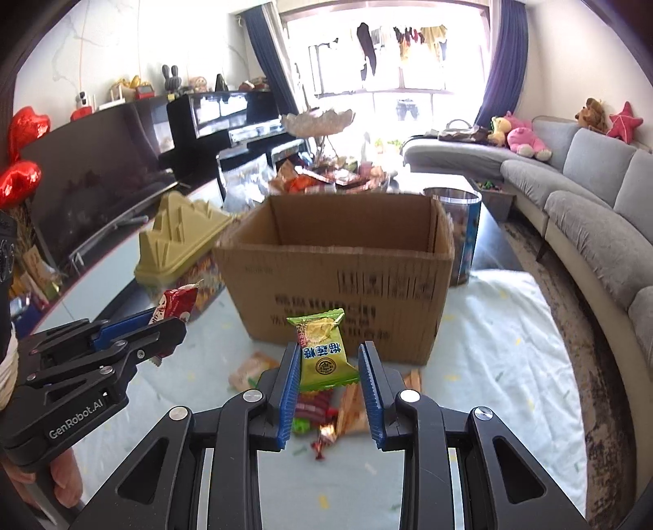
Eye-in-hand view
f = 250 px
Prompt: For this image, determine the depth of the open cardboard box at pixel (339, 285). No need to be exact.
Response: 22cm.

Prompt: What distance separates the pale tablecloth at pixel (490, 367) from the camera? No need to be exact.
Response: 24cm.

Prompt: Report the depth value at the green snack packet at pixel (325, 355). No need to be exact.
Response: 12cm.

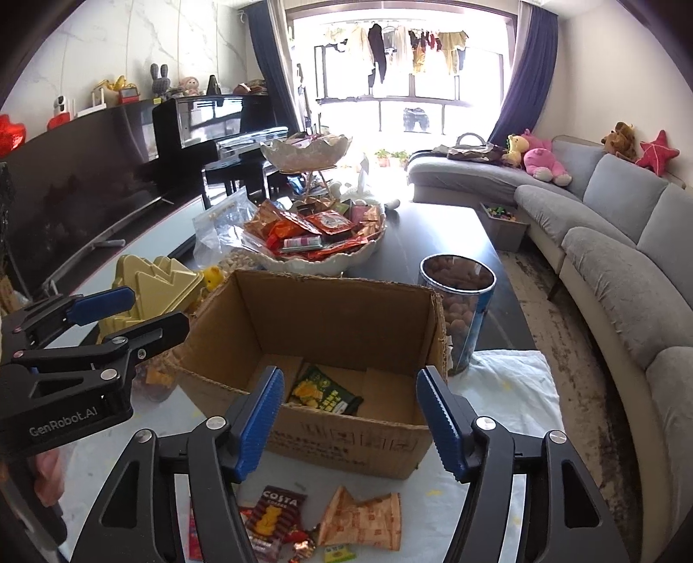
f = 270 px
Prompt: For this image, determine the depth of the green packet at pixel (325, 392). No need to be exact.
Response: 31cm.

Prompt: What distance separates the surface at (255, 112) from the camera? No need to be exact.
Response: 199cm.

Prompt: Report the depth value at the surface at (415, 172). No need to be exact.
Response: 164cm.

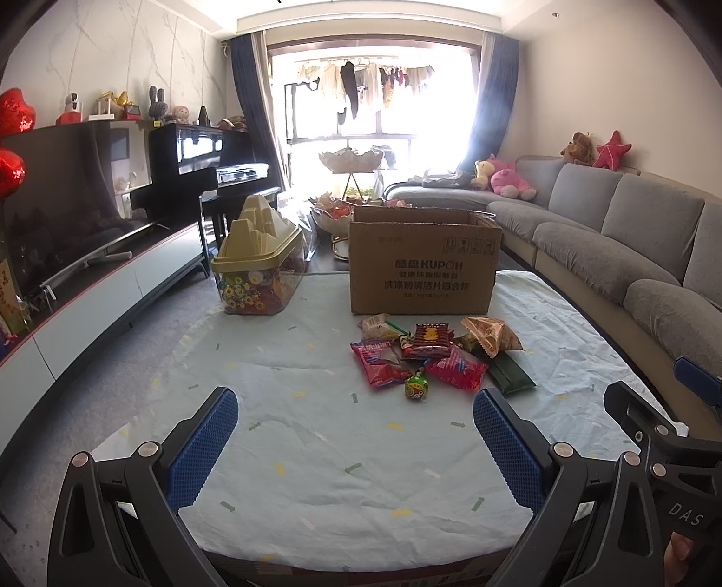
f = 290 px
Prompt: For this image, determine the depth of the gold mountain-shaped lid at pixel (258, 234). No need to be exact.
Response: 44cm.

Prompt: What distance separates the small round green sweet at pixel (416, 388) from the camera? No need to be exact.
Response: 29cm.

Prompt: Report the depth value at the pink-red packet at pixel (456, 366). No need to be exact.
Response: 30cm.

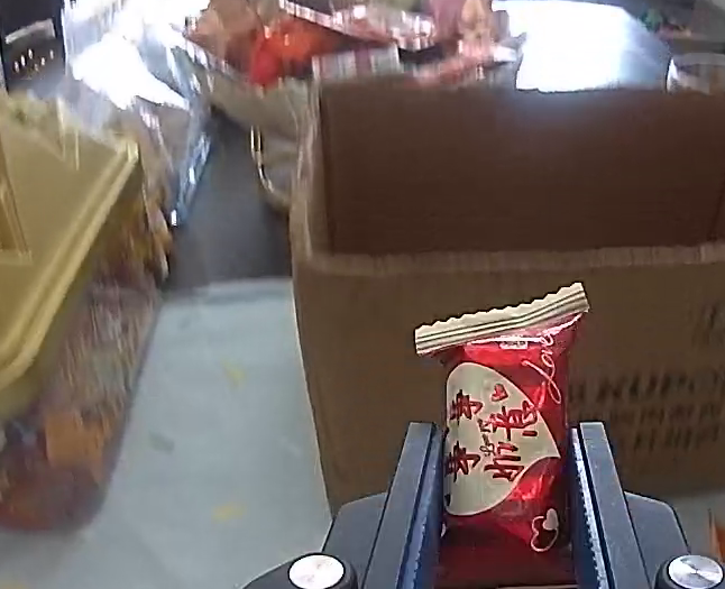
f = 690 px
Prompt: For this image, determine the depth of the surface at (680, 162). No need to be exact.
Response: 34cm.

Prompt: What distance separates the red snack packet at pixel (507, 454) from the camera? No need to be exact.
Response: 11cm.

Prompt: Report the depth value at the surface at (611, 523). No need to be exact.
Response: 8cm.

